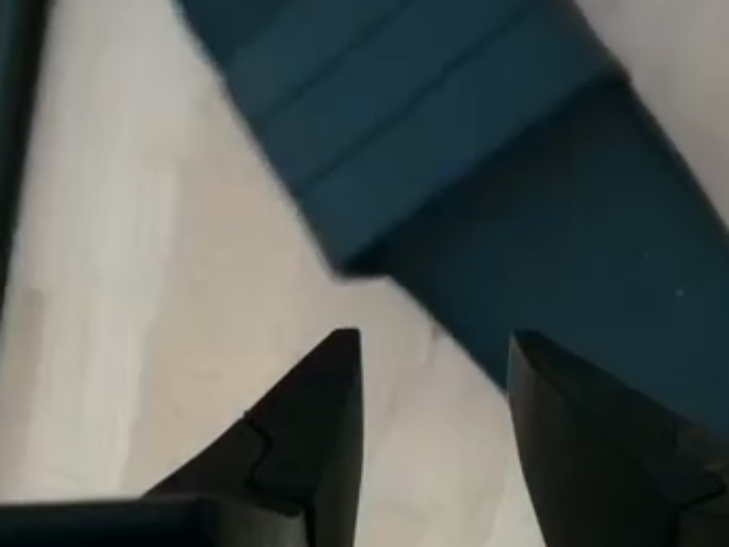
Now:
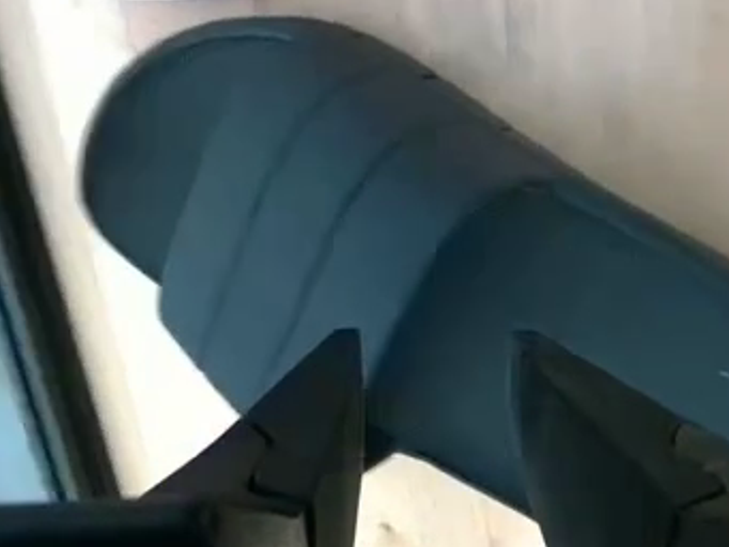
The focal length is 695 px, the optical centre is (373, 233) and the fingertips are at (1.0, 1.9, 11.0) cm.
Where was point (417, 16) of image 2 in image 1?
out of view
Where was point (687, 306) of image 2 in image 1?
[674, 230]
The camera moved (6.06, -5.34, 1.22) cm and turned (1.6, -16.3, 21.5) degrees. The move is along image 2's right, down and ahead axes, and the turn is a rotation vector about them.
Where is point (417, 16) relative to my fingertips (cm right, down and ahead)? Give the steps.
In image 1: out of view, so can't triangulate
Depth by eye: about 18.0 cm
Right of the camera = (x - centre x) * depth / focal length = (417 - 373) * 18.0 / 695 = 1.1 cm
Down from the camera = (y - centre y) * depth / focal length = (16 - 233) * 18.0 / 695 = -5.6 cm
From the fingertips = (right, down, depth) - fingertips = (1.1, -5.6, 18.0) - (1.0, 1.9, 11.0) = (0.1, -7.5, 7.0) cm
Between the fingers? no
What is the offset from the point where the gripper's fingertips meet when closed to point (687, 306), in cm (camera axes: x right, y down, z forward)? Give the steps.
In image 1: (674, 230)
Lens distortion: small
Without the rotation = (674, 230) rotated by (-1.6, 16.3, -21.5) degrees = (920, 78)
Parallax in x = 920 - 687 = 233 px
Pixels from centre = 920 - 373 = 547 px
Depth = (focal length * move right - pixels from centre * move ahead) / parallax = (695 * 6.06 - 547 * 1.22) / 233 = (4211.7 - 667.34) / 233 = 3544.36 / 233 = 15.2 cm
Right of the camera = (x - centre x) * depth / focal length = (687 - 373) * 15.2 / 695 = 6.9 cm
Down from the camera = (y - centre y) * depth / focal length = (306 - 233) * 15.2 / 695 = 1.6 cm
From the fingertips = (right, down, depth) - fingertips = (6.9, 1.6, 15.2) - (1.0, 1.9, 11.0) = (5.9, -0.3, 4.2) cm
Between the fingers? no
